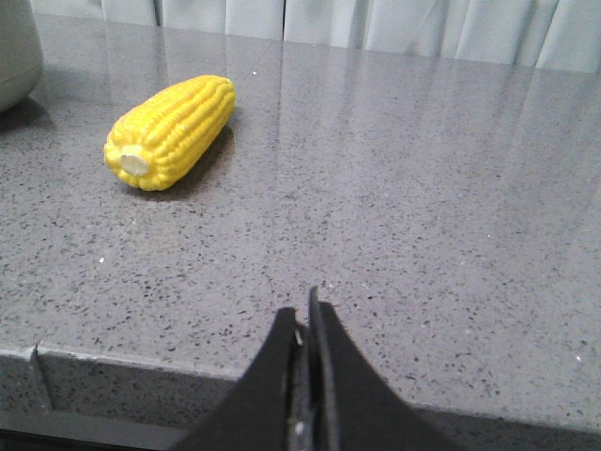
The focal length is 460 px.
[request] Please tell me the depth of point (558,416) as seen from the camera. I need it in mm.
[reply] around 180 millimeters
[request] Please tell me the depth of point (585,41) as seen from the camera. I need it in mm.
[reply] around 682 millimeters
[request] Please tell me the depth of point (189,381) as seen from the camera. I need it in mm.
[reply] around 184 millimeters
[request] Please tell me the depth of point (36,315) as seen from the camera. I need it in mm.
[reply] around 201 millimeters
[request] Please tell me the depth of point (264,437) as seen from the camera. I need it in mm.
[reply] around 64 millimeters
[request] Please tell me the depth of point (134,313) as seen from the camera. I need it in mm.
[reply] around 206 millimeters
